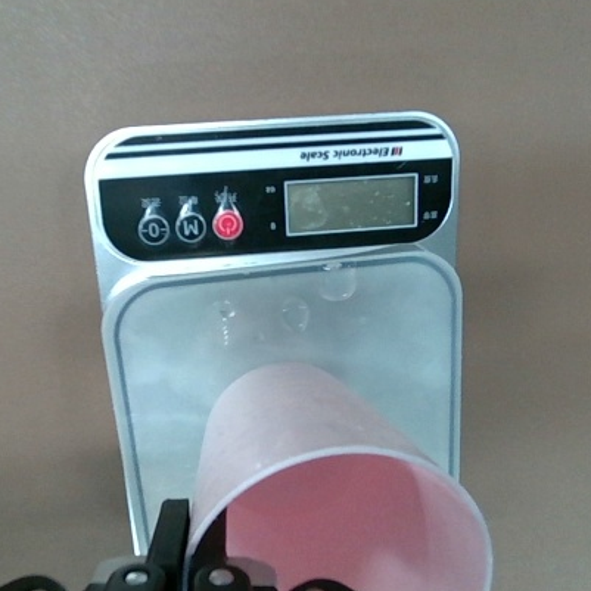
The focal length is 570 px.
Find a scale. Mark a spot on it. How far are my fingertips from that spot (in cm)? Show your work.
Where the fingertips would meet: pixel (192, 536), depth ≈ 16.4 cm
Scale: pixel (258, 243), depth ≈ 21.5 cm
Forward = object depth - fingertip depth = 21.5 - 16.4 = 5.1 cm
Right of the fingertips ≈ 2.2 cm
Down from the fingertips ≈ -9.1 cm
Straight-line distance = √(forward² + right² + down²) = √(5.1² + 2.2² + (-9.1)²) = 10.7 cm
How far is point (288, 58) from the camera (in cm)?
22.9
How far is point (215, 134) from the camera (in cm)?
20.6
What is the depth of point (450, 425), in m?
0.243
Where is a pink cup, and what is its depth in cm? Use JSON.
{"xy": [330, 497], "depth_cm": 20.6}
